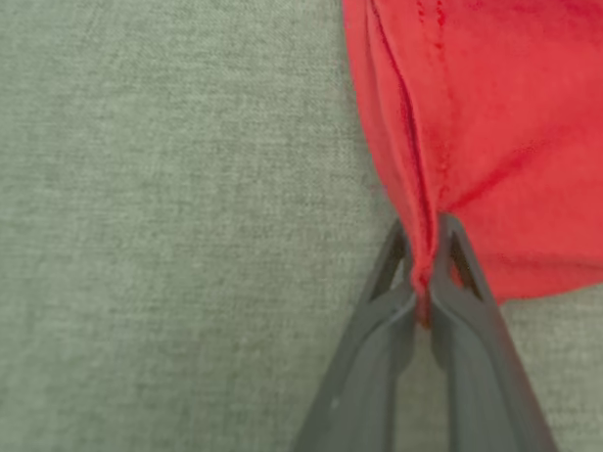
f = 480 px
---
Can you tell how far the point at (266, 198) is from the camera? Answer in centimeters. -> 10.9
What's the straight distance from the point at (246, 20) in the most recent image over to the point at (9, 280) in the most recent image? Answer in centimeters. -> 8.1
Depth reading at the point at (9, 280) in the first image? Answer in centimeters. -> 11.1
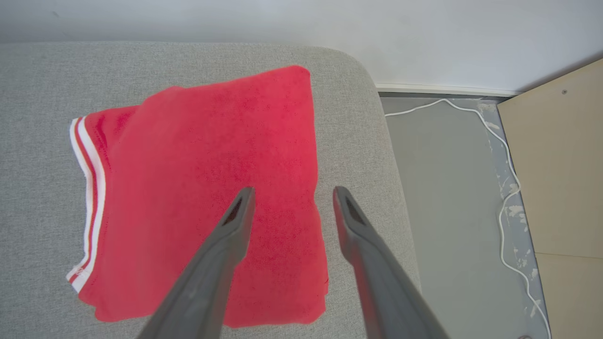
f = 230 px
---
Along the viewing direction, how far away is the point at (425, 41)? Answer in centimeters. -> 45.2
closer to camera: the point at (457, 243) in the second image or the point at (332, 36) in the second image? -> point at (332, 36) in the second image
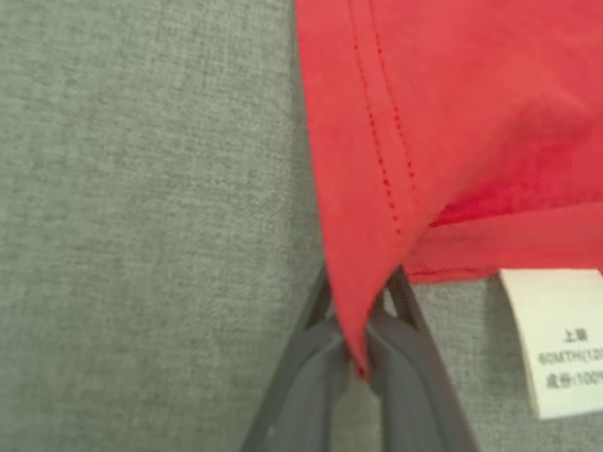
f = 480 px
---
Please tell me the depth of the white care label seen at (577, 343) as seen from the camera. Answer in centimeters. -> 8.9
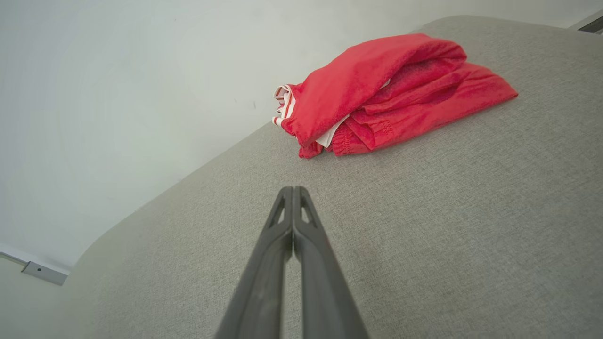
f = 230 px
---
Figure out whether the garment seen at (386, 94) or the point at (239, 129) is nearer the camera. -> garment seen at (386, 94)
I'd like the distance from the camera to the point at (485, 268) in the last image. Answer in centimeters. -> 14.3
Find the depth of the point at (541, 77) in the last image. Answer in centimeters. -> 20.7
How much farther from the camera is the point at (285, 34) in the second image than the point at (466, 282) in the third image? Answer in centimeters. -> 30.3
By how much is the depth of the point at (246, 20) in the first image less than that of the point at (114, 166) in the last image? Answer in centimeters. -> 51.3
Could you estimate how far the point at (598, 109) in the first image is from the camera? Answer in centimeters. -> 10.6
